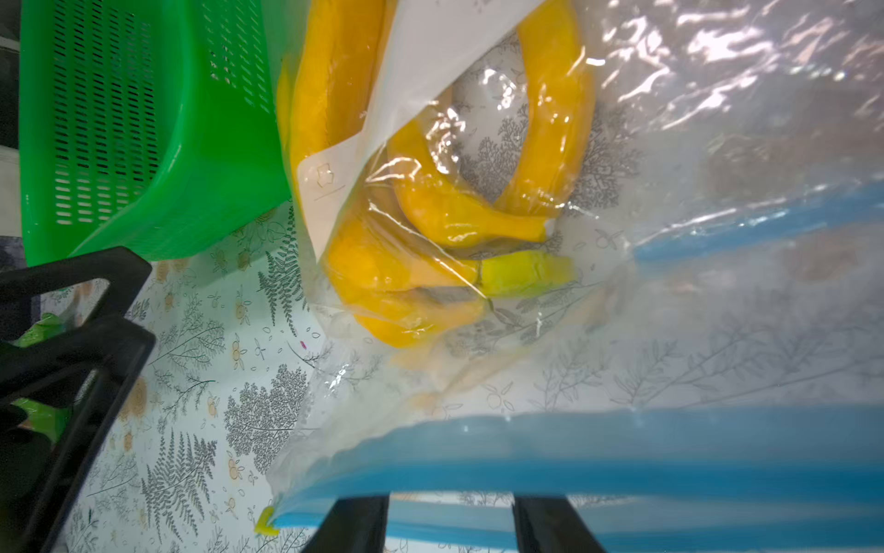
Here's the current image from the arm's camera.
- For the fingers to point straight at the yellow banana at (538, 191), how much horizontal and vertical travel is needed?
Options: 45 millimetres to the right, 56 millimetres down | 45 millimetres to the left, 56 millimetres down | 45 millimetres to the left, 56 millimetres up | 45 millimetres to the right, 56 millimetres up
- 45 millimetres to the right, 56 millimetres up
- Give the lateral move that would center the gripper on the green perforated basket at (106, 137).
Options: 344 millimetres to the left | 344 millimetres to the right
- 344 millimetres to the left
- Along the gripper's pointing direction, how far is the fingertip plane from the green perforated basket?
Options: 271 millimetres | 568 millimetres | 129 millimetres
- 271 millimetres
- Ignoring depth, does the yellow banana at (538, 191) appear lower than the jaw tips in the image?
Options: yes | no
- no
